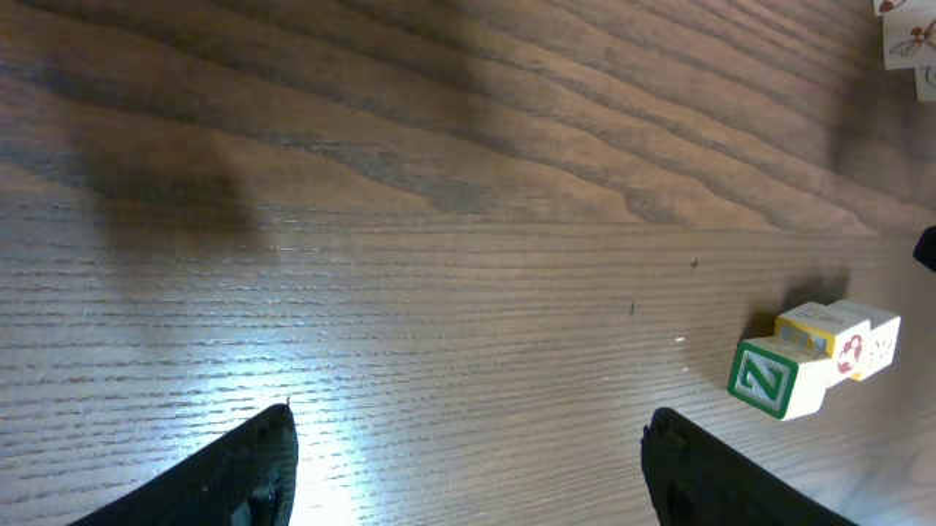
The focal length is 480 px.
(1) How far does the numeral block near <885, 320> sit to either side of the jaws?
Solution: 21.8 cm right.
(2) Range to the numeral block near <885, 320>?
Solution: About 24.7 cm.
